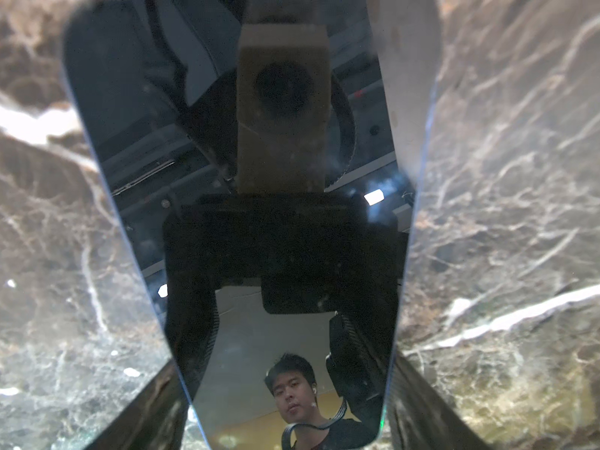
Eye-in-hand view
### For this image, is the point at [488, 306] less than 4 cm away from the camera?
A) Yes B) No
B) No

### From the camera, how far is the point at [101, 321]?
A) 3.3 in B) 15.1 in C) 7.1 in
A) 3.3 in

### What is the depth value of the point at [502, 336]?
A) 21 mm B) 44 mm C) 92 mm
C) 92 mm

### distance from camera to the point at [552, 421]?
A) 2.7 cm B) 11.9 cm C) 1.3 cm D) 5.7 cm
B) 11.9 cm

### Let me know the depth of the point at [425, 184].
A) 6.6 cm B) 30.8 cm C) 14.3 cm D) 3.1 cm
A) 6.6 cm

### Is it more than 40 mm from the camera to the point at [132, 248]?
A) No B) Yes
B) Yes

